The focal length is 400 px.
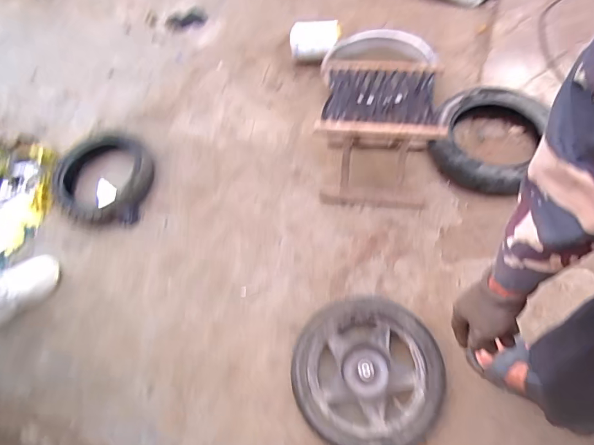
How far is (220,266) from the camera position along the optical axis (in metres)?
1.152

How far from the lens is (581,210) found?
1.194ft

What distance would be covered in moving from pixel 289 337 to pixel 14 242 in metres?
1.015

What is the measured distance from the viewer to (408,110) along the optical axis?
108.2 cm

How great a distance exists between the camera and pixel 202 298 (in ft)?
3.644

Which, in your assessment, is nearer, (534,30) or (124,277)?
(124,277)

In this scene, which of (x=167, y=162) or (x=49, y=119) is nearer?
(x=167, y=162)

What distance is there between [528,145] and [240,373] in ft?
3.583

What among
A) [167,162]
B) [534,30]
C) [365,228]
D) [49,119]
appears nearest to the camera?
[365,228]

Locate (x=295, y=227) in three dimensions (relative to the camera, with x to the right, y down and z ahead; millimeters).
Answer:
(-6, 14, 1177)

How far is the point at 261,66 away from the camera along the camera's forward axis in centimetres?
161.6

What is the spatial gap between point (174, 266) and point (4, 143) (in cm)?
93.1

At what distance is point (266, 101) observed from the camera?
4.656ft

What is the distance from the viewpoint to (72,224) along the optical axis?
1.218 metres

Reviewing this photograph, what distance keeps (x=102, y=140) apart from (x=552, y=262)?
53.53 inches

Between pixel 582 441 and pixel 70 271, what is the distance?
1.357 m

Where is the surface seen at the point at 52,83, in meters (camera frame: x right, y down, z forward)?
(-1.095, -0.623, 1.772)

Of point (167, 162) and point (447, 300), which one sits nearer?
point (447, 300)

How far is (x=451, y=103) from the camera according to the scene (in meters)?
1.239

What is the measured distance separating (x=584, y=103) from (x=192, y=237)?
103.5 cm

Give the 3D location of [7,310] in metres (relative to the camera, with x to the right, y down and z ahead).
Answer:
(-0.809, 0.247, 1.107)

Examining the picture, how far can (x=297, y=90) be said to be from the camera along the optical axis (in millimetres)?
1394

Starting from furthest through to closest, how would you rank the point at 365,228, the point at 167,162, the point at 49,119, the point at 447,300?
the point at 49,119 > the point at 167,162 > the point at 365,228 > the point at 447,300
